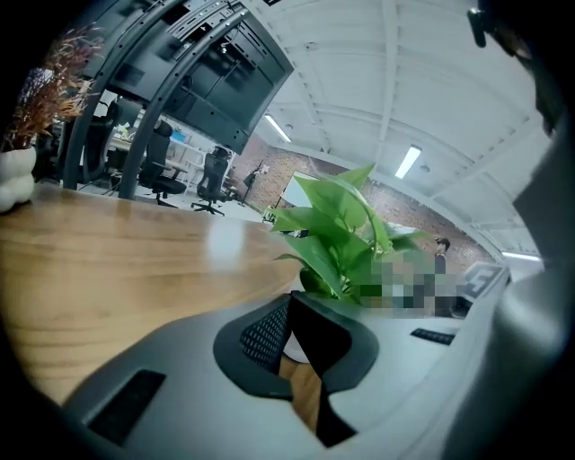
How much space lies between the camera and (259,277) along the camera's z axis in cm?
23.4

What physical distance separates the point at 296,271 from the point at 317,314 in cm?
25.4

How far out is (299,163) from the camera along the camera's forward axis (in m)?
3.859

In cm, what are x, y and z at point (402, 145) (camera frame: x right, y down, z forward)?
(218.7, -159.8, 188.4)

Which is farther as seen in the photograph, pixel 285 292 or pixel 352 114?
pixel 352 114

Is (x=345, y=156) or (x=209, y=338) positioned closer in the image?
(x=209, y=338)

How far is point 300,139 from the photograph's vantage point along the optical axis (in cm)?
362.4

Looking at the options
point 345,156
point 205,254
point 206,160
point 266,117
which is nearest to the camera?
point 205,254

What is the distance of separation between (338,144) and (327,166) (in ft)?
2.251

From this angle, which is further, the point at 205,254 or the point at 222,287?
the point at 205,254

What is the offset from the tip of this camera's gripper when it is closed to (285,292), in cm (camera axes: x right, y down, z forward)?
(-1.3, 6.0, 11.7)

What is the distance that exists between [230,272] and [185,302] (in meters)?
0.091

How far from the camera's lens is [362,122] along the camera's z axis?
200.9 cm

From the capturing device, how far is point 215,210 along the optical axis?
218.9cm

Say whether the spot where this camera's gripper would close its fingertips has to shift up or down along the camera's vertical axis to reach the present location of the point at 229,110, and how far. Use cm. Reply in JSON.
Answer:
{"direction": "up", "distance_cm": 57.6}

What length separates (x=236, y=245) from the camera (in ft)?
0.988

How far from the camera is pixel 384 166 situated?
2.833 meters

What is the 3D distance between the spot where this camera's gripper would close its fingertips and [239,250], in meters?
0.211

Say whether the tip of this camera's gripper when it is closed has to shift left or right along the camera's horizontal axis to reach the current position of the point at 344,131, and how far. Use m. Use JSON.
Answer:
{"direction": "right", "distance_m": 1.246}

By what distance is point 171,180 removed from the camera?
1425 millimetres

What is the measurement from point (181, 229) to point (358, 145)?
3668mm

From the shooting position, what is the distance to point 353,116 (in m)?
1.939

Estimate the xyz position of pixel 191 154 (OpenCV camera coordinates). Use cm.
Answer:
(-203.1, -157.5, 229.8)

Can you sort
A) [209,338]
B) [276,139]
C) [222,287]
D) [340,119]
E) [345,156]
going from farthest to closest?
1. [276,139]
2. [345,156]
3. [340,119]
4. [222,287]
5. [209,338]

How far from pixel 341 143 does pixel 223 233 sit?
375.5 centimetres

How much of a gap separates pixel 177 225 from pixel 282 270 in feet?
0.820

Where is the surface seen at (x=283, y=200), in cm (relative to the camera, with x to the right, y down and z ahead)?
(-13.0, -75.6, 362.9)
